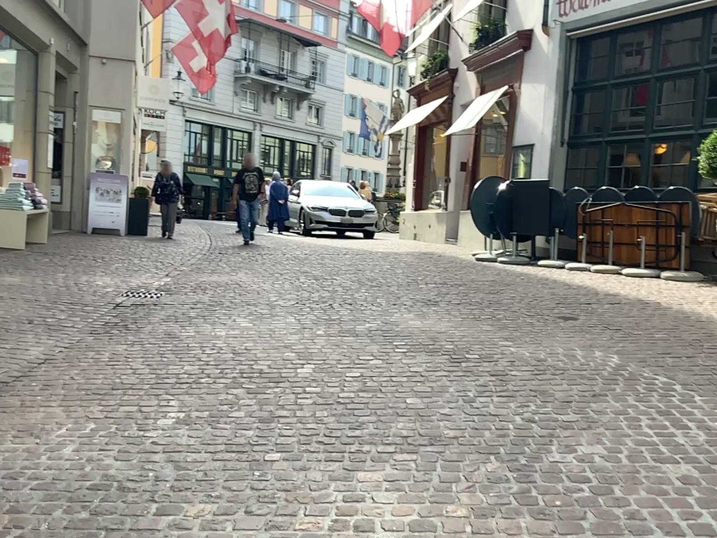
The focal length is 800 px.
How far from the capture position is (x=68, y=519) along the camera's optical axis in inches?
110

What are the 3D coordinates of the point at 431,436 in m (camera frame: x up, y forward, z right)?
(-0.77, 3.64, 0.34)

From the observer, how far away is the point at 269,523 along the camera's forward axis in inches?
108

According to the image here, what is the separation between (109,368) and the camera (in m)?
4.85

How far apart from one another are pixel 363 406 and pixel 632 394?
147cm

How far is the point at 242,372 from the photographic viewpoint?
15.9 feet

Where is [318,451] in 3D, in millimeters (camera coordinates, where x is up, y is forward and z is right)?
(-789, 3439, -173)

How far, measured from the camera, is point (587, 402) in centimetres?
417

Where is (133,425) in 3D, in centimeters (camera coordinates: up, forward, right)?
(-74, 380, -107)

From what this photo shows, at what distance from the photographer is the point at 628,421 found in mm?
3830

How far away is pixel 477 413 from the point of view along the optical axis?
4.01m

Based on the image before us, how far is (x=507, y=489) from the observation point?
3025mm

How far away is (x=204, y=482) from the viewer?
10.2 ft

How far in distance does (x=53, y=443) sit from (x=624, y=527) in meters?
2.41
